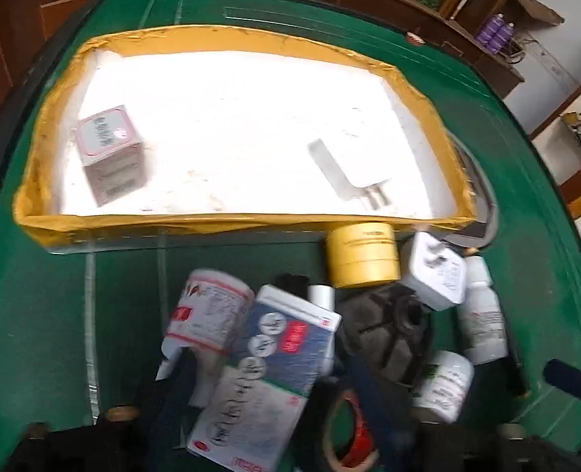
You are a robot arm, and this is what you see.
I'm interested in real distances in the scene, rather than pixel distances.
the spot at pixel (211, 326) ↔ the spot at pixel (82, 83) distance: 0.223m.
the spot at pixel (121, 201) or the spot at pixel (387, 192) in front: The spot at pixel (121, 201).
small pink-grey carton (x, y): (112, 152)
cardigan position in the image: Not in frame.
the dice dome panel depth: Not visible.
